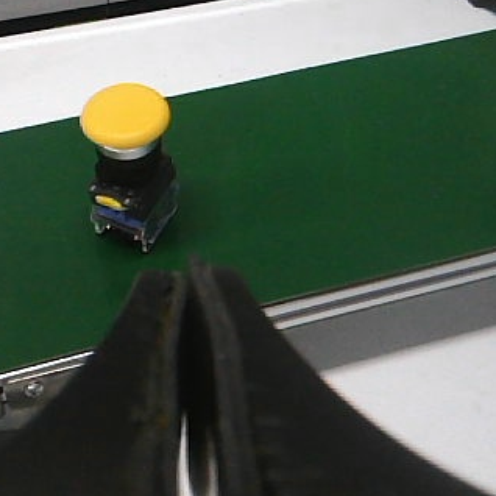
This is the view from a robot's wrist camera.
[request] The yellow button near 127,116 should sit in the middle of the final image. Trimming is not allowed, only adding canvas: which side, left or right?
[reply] Left
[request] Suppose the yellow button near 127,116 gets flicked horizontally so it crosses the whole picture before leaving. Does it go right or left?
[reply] Right
